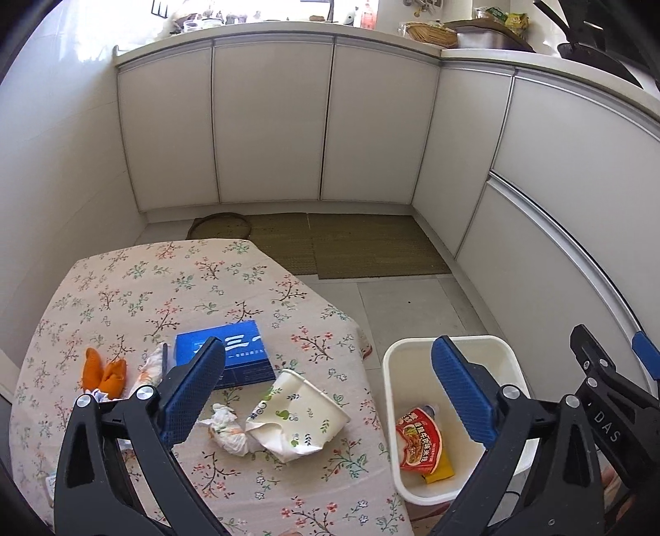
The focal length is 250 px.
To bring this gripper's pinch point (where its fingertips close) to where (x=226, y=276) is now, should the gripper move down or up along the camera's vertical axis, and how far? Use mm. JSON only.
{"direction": "up", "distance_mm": 25}

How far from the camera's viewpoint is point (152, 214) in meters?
0.901

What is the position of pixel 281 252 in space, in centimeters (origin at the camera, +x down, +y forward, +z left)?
(-6.0, 85.7, 16.2)

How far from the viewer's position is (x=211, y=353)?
89 millimetres

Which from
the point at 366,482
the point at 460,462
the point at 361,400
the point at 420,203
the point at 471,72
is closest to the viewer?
the point at 366,482

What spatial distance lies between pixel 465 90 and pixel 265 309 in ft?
2.749

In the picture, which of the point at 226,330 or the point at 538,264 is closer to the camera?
the point at 226,330

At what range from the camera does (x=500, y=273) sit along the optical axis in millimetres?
562

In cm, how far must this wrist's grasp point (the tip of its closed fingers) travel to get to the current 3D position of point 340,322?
22.3

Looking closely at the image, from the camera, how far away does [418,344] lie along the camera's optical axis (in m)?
0.321

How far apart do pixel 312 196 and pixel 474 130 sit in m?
0.646

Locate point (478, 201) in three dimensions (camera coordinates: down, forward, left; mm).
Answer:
(-197, 627, -430)

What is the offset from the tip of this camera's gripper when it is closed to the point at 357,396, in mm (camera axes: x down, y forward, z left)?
(109, 132, -32)

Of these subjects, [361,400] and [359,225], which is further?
[359,225]

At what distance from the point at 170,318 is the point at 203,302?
0.190ft

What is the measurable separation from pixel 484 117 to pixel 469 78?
0.165m

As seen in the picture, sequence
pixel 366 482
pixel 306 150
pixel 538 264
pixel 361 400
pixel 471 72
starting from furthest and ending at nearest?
pixel 306 150 > pixel 471 72 > pixel 538 264 > pixel 361 400 > pixel 366 482

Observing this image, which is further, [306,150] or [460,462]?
[306,150]

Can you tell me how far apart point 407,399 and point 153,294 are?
18.91 inches

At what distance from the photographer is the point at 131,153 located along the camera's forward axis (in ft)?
2.228

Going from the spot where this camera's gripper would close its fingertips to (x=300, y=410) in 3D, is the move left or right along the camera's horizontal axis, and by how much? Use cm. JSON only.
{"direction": "left", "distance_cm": 2.7}

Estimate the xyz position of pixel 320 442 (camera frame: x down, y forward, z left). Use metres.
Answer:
(0.160, 0.197, 0.008)

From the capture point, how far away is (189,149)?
0.742 m

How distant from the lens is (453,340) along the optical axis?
322 mm

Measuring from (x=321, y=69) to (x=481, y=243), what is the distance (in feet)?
2.418

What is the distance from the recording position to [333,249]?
0.889 metres

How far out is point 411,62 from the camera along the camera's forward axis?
0.637 metres
